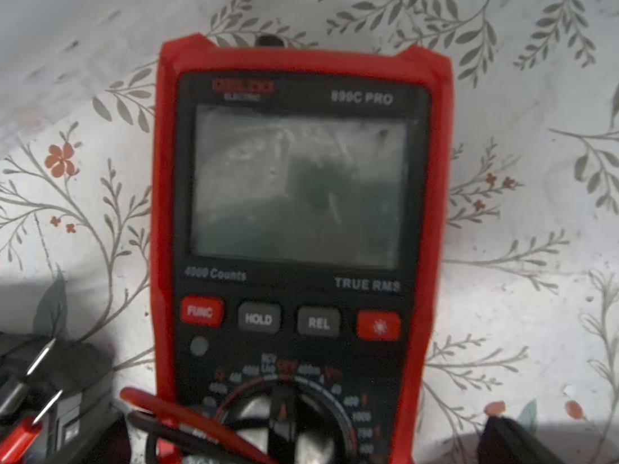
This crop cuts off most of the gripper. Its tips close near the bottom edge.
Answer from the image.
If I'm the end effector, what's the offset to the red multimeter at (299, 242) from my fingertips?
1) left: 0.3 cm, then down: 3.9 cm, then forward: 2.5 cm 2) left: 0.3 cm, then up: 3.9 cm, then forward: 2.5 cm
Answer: 2)
